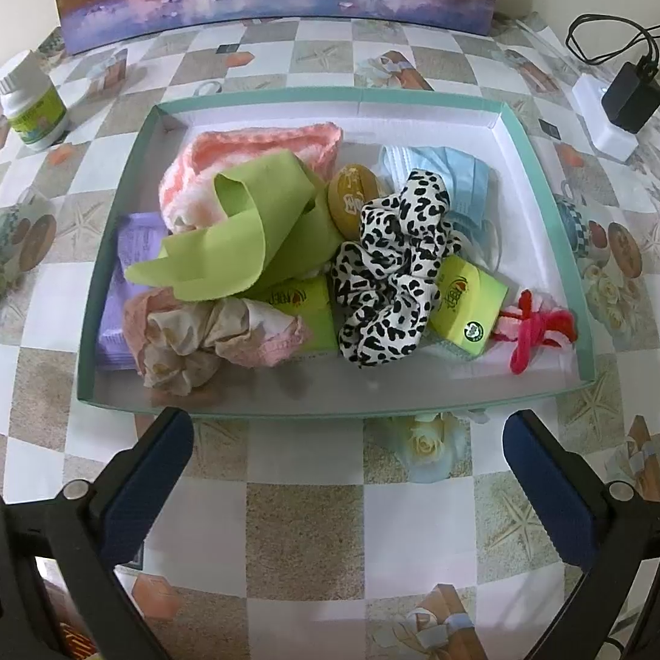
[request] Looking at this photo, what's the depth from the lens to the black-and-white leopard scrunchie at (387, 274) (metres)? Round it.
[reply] 0.18 m
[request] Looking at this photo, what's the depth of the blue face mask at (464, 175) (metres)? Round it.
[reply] 0.22 m
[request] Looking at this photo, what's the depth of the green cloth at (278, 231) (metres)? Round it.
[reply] 0.14 m
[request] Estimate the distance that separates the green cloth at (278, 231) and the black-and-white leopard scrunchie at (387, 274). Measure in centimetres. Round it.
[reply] 6 cm
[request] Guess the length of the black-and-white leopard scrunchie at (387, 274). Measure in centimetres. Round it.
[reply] 10 cm
